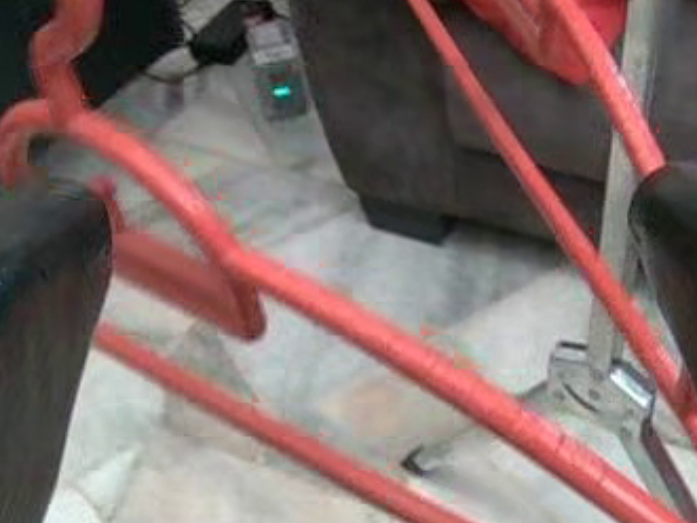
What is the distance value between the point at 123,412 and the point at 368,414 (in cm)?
30.7

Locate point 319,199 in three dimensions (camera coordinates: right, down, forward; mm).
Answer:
(-44, -99, 1333)

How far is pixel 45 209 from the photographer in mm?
86

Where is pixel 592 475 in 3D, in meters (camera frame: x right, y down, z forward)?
(0.049, 0.043, 0.181)

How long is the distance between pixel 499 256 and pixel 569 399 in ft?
1.726

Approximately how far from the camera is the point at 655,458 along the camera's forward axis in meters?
0.673

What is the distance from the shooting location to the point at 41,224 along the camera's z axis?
83 millimetres

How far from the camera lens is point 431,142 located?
3.485 feet

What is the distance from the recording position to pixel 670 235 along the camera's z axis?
0.321 feet

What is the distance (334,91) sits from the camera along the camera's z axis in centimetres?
109.4

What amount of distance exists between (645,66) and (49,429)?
1.432ft

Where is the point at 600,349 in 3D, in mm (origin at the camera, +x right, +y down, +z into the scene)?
(180, 61, 627)

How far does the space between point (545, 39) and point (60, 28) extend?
0.176m

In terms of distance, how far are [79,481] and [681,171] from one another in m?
1.021

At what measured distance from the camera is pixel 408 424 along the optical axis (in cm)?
102.2

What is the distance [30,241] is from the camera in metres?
0.078

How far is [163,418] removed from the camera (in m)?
1.071
